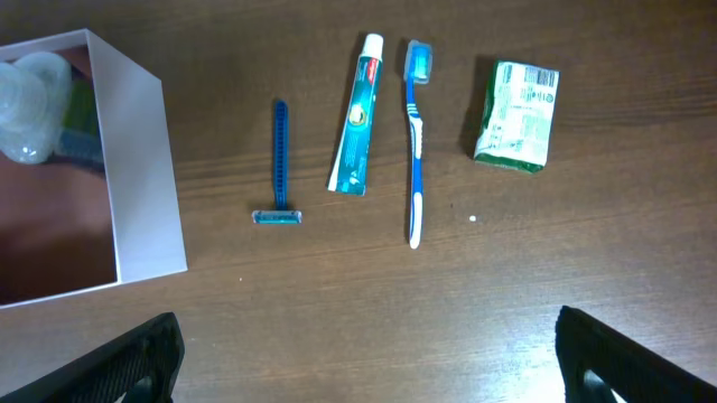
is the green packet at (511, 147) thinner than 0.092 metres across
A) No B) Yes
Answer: B) Yes
